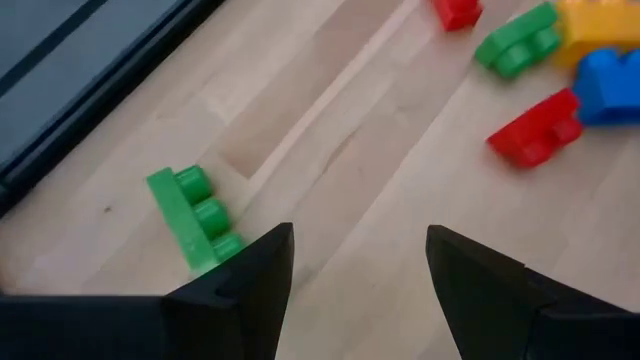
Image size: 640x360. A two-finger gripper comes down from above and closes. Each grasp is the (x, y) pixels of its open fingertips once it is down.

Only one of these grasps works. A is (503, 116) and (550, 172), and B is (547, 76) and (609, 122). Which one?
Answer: A

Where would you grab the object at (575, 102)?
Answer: [[511, 108], [560, 166]]

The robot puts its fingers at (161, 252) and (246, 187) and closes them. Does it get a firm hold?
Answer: Yes

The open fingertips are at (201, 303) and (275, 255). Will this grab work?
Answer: No

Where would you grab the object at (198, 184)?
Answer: [[170, 236], [236, 196]]

